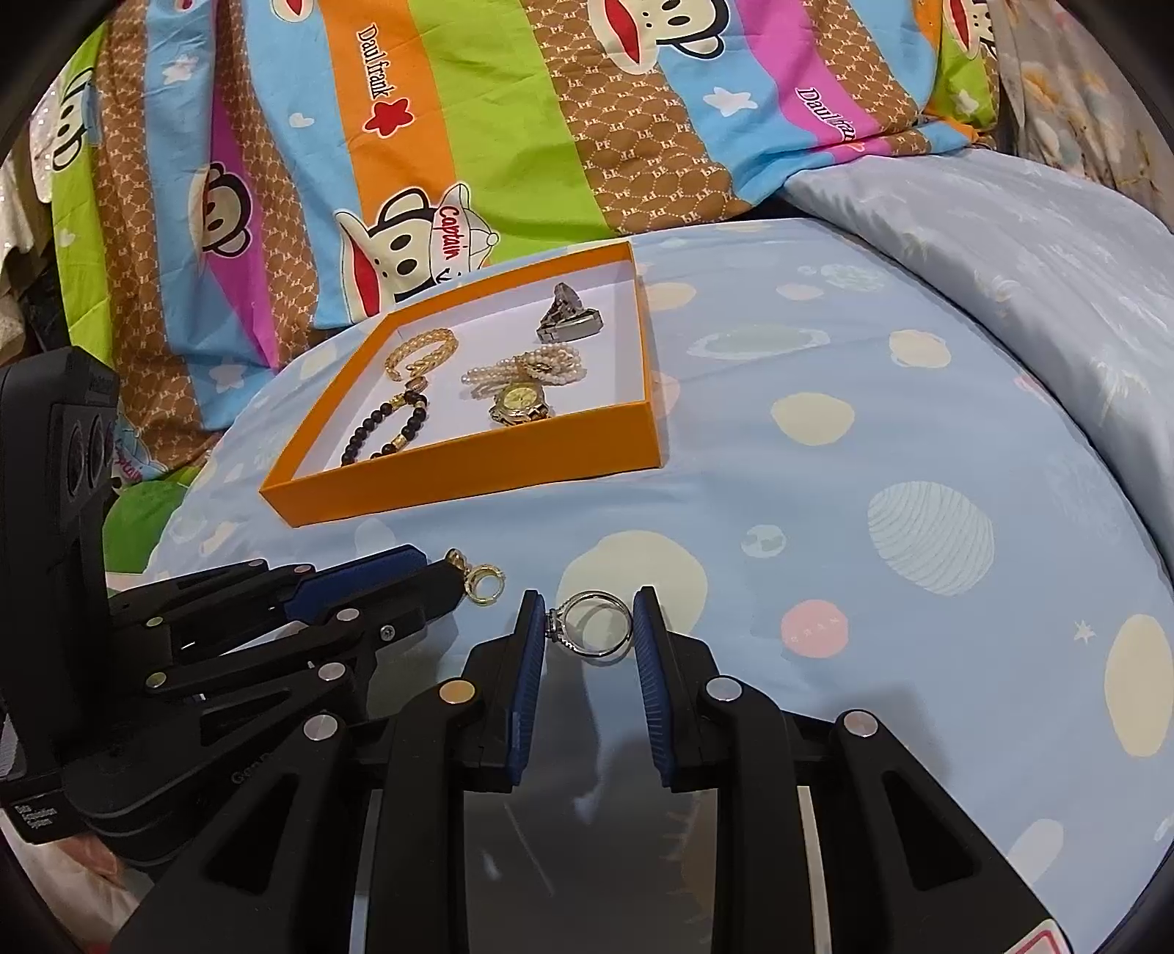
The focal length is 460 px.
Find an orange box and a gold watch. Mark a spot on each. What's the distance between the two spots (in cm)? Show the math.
Orange box: at (605, 432), depth ~ 16.3 cm
Gold watch: at (519, 402), depth ~ 20.5 cm
Gap in the image plane ~ 4.3 cm
Depth gap = 20.5 - 16.3 = 4.2 cm
Total distance = sqrt(gap in the image plane**2 + depth gap**2) = sqrt(4.3**2 + 4.2**2) = 6.0 cm
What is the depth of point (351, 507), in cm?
20.1
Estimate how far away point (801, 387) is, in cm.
18.4
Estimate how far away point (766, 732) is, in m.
0.064
